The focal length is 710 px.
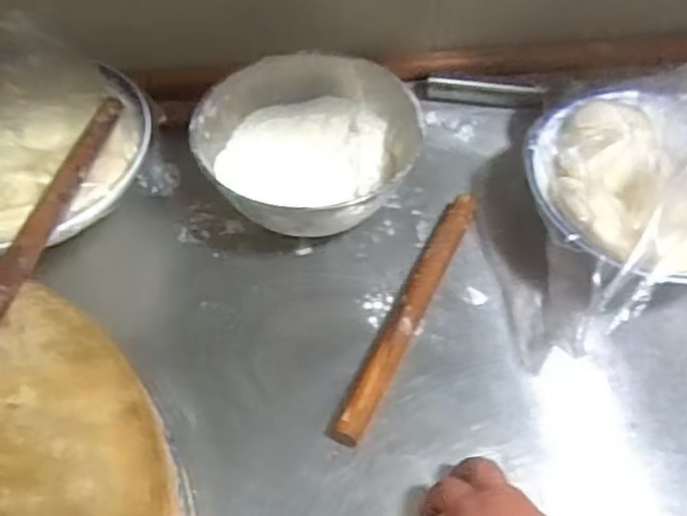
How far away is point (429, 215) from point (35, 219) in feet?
1.172

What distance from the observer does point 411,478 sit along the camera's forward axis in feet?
1.803

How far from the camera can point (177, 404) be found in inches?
22.94

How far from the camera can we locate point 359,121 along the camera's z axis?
71.0 cm

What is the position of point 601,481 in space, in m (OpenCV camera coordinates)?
(0.201, 0.174, 0.553)

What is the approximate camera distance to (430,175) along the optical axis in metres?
0.732

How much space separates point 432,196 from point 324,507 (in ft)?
1.061

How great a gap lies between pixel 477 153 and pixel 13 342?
0.482 m

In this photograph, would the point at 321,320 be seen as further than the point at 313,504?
Yes

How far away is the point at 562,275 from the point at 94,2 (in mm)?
916

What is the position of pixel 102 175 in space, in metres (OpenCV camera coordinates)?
(-0.206, -0.070, 0.605)

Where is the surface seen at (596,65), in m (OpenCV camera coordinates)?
(0.300, -0.228, 0.843)

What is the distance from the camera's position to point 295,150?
2.350 feet

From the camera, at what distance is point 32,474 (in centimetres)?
43.9

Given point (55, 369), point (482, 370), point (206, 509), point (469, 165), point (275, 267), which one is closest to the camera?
point (55, 369)

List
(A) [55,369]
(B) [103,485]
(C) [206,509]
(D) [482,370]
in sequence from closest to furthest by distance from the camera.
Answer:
(B) [103,485] → (A) [55,369] → (C) [206,509] → (D) [482,370]

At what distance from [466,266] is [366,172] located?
0.137 metres

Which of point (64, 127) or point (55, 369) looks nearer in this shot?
point (55, 369)

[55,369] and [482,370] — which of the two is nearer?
[55,369]

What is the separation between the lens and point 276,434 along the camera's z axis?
1.892 feet

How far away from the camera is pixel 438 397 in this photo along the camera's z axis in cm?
58.6

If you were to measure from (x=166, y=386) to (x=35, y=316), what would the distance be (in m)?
0.131

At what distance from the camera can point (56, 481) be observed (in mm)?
438
